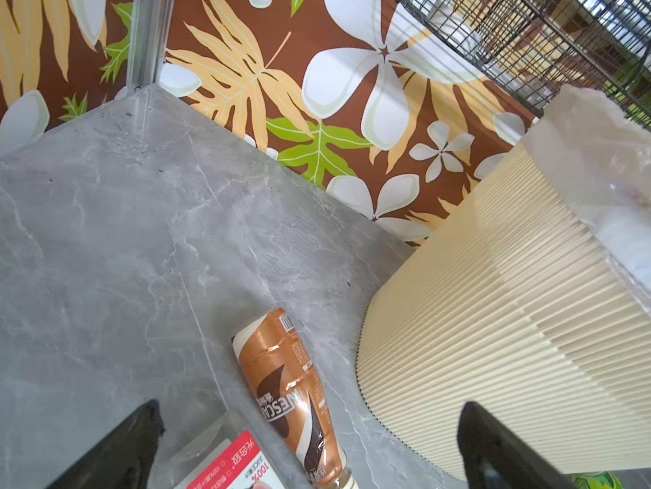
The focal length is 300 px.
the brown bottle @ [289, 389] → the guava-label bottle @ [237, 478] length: 6.8 cm.
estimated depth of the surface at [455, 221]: 32.3 cm.
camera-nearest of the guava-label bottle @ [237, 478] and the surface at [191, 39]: The guava-label bottle @ [237, 478].
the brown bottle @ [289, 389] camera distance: 24.6 cm.
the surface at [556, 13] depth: 39.7 cm.
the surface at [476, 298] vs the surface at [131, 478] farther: The surface at [476, 298].
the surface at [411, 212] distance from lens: 60.3 cm.
